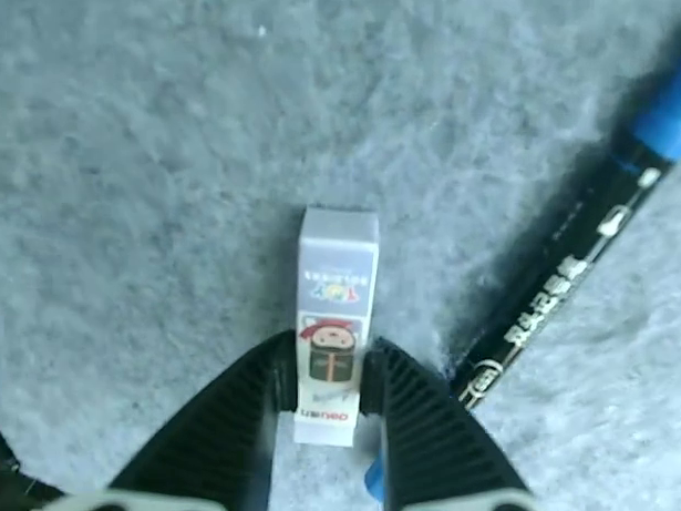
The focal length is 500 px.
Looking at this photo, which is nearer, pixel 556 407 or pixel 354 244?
pixel 354 244

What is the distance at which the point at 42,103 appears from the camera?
0.334ft

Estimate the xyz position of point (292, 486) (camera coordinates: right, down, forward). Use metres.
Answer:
(-0.015, 0.074, 0.160)

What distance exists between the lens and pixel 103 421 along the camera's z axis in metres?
0.158

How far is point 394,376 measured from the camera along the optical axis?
0.108m

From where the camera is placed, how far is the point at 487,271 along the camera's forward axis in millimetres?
108

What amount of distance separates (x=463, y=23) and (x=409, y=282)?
5.4 cm

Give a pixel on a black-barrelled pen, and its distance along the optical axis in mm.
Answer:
[554,295], 104 mm

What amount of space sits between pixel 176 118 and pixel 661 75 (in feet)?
0.288

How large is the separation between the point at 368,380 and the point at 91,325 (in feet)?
0.252

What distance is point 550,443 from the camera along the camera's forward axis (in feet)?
0.440

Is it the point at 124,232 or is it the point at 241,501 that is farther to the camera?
the point at 124,232

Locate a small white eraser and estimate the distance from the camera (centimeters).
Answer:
(338, 273), 9.8 centimeters

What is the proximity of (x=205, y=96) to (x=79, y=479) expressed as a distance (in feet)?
0.492

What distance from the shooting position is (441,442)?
0.091 metres

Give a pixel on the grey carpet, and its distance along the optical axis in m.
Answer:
(145,156), 0.105 m

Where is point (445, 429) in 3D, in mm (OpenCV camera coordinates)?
(20, 33, 94)

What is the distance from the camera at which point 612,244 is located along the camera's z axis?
0.326 feet

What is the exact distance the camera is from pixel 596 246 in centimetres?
9.7

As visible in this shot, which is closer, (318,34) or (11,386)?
(318,34)
